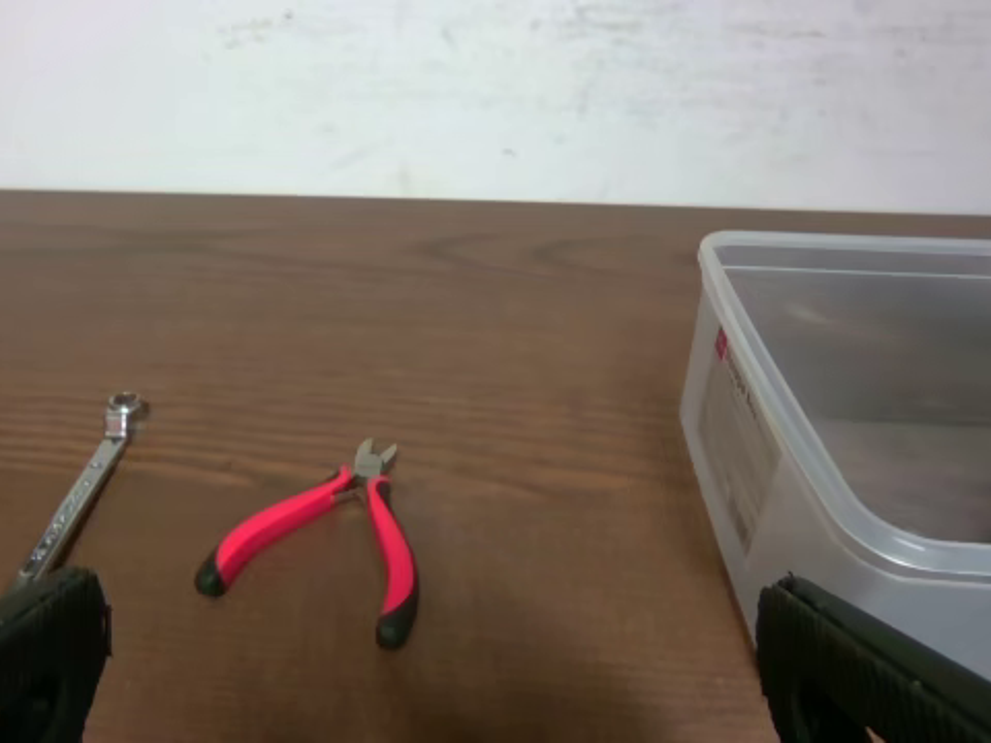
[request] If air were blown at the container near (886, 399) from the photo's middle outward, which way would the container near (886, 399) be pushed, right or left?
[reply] Right
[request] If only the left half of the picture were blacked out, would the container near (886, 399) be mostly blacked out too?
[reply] No
